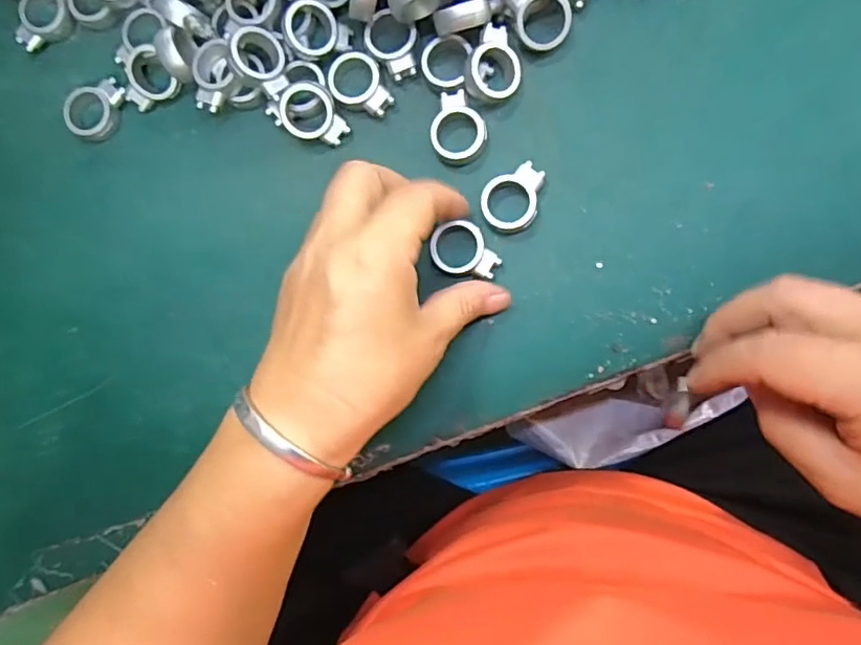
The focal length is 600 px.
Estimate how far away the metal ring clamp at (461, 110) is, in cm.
29.0
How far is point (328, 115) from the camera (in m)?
0.29
